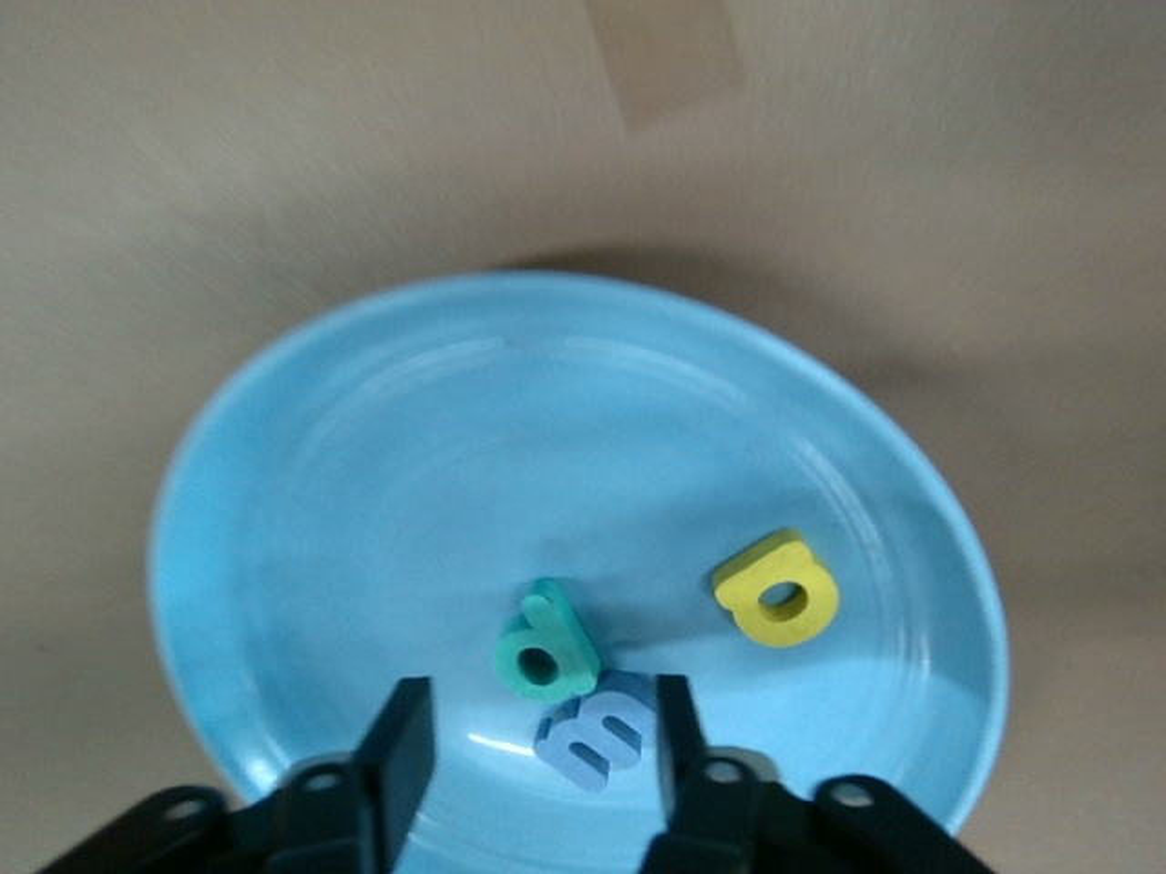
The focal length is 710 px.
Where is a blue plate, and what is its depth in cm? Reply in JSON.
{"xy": [237, 456], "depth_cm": 16.0}
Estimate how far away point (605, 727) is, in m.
0.185
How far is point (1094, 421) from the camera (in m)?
0.144
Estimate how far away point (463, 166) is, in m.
0.144
